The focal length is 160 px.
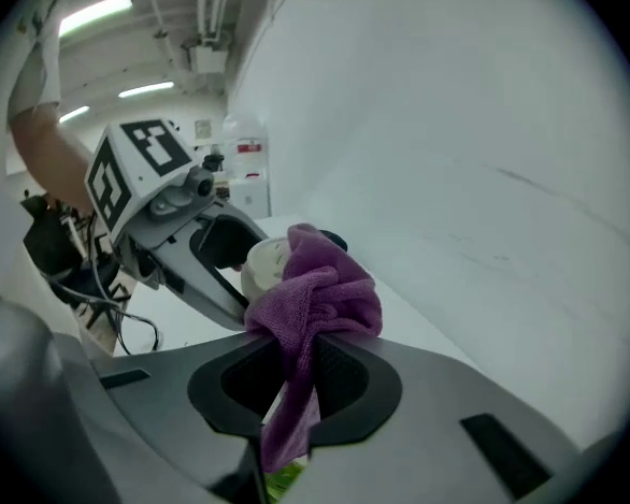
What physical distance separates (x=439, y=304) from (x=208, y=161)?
431.5 centimetres

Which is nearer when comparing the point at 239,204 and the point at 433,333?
the point at 433,333

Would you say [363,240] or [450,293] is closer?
[450,293]

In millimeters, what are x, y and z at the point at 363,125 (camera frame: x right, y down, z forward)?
(133, -332, 351)

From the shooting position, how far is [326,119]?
18.15 inches

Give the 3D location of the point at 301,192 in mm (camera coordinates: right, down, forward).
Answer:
(-62, -277, 728)

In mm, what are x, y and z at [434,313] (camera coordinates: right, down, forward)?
(261, 135, 303)

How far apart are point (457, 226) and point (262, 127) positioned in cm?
129.9

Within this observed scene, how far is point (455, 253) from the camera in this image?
253 millimetres

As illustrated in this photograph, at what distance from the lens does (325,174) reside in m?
0.546

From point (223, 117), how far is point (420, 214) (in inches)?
213.18

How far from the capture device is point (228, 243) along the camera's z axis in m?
0.168

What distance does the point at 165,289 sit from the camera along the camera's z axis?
0.300 meters

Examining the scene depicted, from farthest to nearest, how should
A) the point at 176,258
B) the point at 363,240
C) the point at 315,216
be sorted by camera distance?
the point at 315,216, the point at 363,240, the point at 176,258

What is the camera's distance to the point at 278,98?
27.38 inches

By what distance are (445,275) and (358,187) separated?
0.309 m

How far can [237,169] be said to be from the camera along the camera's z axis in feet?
3.425

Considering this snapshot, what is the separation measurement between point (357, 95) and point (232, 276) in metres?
0.599

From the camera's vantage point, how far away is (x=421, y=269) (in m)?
0.321

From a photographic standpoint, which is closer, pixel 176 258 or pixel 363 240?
pixel 176 258

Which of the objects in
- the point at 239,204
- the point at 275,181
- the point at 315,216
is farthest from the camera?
the point at 239,204

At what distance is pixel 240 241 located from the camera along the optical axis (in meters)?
0.170

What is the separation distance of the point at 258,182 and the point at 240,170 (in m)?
0.164
